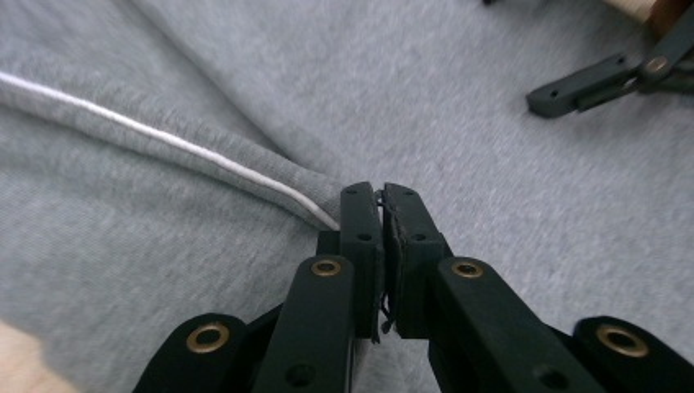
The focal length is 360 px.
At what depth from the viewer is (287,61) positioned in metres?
0.17

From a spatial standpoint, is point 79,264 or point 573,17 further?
point 573,17

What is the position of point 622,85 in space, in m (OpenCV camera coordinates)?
(0.125, -0.049, 0.158)

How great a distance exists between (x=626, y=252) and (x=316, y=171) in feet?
0.48

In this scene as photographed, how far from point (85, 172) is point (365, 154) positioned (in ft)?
0.36

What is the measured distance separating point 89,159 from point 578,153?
0.720ft

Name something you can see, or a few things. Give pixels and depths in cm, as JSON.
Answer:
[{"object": "shorts", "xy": [162, 271], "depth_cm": 12.4}]

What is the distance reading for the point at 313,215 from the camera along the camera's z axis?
0.12m

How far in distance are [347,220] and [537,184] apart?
11.9 cm

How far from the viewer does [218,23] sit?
16.2cm

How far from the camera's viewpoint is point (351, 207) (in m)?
0.10

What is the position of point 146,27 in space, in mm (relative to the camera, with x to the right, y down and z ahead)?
(-98, -83, 172)

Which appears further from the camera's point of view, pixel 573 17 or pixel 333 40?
pixel 573 17

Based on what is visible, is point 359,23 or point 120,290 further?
point 359,23

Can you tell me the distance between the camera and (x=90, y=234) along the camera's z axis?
126 millimetres

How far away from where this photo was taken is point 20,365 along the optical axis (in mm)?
116

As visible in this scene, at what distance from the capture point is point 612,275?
156mm

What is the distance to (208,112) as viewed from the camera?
15.7cm
